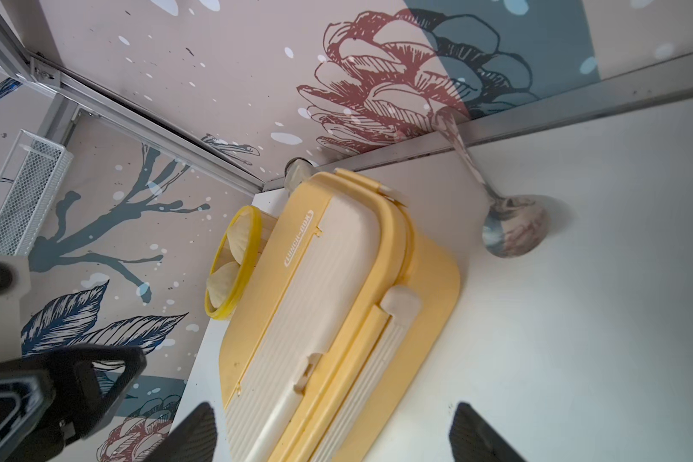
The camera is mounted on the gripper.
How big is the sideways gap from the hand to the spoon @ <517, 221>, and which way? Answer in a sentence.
Compared with the fingertips, the spoon @ <517, 221> sits off to the side by 110 millimeters right.

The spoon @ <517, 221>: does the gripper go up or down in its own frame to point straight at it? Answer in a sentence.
For pointing at the spoon @ <517, 221>, the required vertical shift in the gripper's own frame is up.

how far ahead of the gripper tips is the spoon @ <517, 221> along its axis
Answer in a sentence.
To be level with the spoon @ <517, 221>, the gripper must still advance 99 millimeters.

